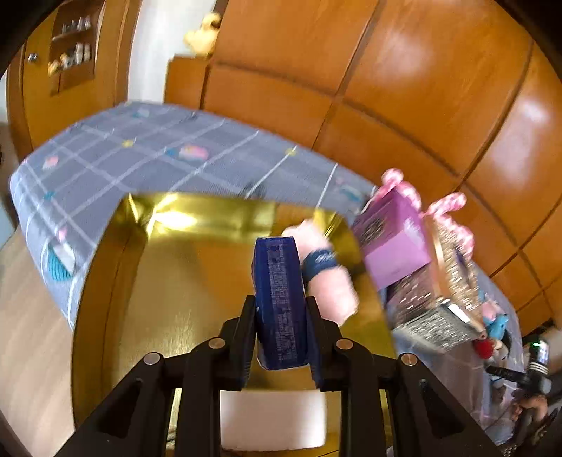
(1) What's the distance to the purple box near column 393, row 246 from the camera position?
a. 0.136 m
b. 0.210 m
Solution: b
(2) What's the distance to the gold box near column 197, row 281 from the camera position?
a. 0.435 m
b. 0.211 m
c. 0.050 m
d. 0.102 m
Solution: b
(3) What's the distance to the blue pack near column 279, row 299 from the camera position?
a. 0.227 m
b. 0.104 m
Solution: b
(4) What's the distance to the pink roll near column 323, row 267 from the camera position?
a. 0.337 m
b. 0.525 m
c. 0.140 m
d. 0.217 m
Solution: d
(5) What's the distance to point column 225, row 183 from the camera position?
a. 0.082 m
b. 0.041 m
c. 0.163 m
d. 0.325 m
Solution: d
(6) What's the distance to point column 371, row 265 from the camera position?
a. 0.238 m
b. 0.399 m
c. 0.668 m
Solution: a
